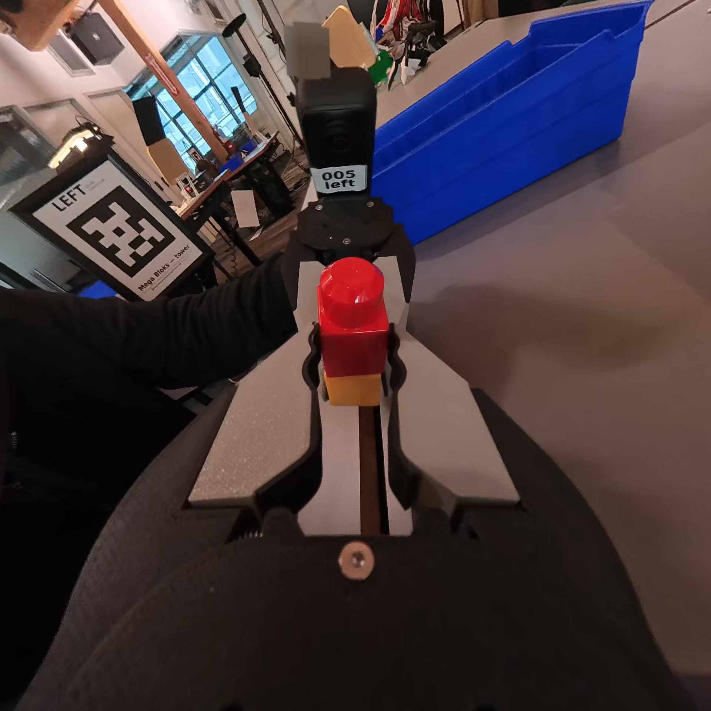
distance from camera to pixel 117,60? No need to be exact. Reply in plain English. Along the camera's viewing axis, pixel 117,60 is 14 ft out.
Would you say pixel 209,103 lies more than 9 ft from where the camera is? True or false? true
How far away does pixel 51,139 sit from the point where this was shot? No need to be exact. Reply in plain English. In this image, the depth of pixel 51,139 is roughly 11 ft.
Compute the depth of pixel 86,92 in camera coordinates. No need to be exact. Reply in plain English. The z-distance from the camera to pixel 86,92 is 13 ft.
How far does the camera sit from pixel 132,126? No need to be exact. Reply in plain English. In camera coordinates, pixel 132,126 has a depth of 14 ft.
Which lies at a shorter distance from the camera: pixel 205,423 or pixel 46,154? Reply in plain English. Comparing pixel 205,423 and pixel 46,154, the smaller distance from the camera belongs to pixel 205,423.
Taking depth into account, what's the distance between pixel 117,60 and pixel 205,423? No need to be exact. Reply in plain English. A string stretched from pixel 117,60 to pixel 205,423 would measure 22 ft.
